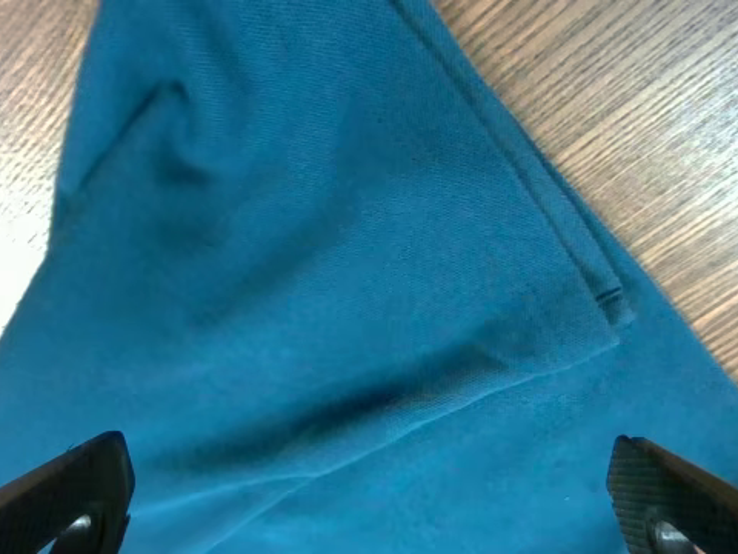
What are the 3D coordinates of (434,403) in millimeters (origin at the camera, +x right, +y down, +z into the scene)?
(27, 52, 203)

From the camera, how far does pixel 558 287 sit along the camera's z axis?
18.1cm

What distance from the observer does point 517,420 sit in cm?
20.8

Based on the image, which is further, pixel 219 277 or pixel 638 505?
pixel 219 277

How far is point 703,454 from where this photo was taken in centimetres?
21.4

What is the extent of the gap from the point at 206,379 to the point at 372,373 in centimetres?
6.6

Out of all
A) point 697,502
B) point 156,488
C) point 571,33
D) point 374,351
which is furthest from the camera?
point 156,488

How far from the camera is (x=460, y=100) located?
0.503 ft

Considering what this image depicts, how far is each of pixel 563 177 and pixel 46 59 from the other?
16.7cm

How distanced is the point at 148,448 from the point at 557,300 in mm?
178

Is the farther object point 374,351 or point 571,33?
point 374,351

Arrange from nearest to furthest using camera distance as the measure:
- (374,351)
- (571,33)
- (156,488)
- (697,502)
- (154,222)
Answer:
(697,502) → (571,33) → (154,222) → (374,351) → (156,488)

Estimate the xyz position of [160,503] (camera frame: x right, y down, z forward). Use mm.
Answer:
(-94, 102, 225)

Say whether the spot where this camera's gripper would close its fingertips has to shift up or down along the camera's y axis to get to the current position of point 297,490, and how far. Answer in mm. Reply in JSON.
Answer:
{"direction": "down", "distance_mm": 61}

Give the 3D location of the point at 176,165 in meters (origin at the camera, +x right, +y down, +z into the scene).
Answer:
(-0.063, -0.037, 0.165)

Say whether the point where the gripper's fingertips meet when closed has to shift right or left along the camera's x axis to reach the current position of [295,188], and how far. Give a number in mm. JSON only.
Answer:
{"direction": "left", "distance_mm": 26}

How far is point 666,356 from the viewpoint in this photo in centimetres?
19.4

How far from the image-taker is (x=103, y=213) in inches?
6.75

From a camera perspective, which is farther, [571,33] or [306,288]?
[306,288]

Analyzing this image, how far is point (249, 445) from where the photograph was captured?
0.213 meters

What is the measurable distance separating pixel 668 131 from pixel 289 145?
0.123 m

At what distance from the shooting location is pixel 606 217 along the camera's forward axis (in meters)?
0.171

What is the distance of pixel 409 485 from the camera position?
0.223 metres

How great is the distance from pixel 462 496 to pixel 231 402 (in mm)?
112

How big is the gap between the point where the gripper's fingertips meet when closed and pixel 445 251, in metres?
0.095

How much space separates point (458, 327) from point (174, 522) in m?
0.163

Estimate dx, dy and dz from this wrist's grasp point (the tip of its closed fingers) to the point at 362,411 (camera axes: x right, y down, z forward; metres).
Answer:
(-0.005, 0.021, 0.110)
